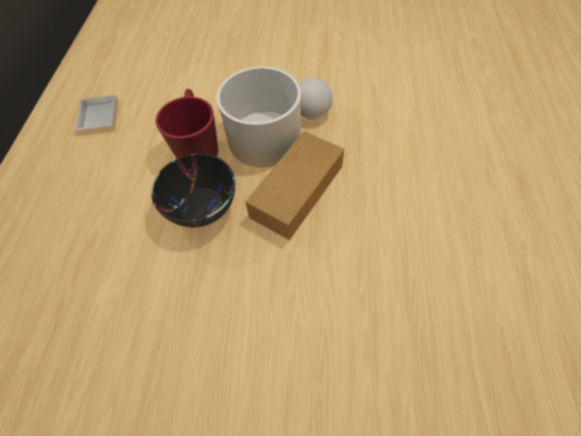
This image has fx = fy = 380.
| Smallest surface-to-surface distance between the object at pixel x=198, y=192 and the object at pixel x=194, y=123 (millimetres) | 10 mm |
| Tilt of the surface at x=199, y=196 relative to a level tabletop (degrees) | 0 degrees |
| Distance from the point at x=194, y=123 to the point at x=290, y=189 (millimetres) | 191 mm |
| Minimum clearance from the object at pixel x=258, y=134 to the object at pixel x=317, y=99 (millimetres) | 5 mm |
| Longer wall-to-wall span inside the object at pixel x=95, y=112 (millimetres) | 61 mm |
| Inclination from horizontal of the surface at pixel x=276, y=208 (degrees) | 0 degrees |
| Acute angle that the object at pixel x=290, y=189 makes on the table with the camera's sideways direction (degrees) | 57 degrees |
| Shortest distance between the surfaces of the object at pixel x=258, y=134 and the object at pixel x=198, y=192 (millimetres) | 37 mm |
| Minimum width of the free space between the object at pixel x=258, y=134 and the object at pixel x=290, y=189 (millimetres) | 7 mm |
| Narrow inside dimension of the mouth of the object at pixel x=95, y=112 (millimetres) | 48 mm |
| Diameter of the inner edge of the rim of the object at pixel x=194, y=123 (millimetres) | 70 mm |
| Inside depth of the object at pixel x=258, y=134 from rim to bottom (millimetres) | 79 mm |
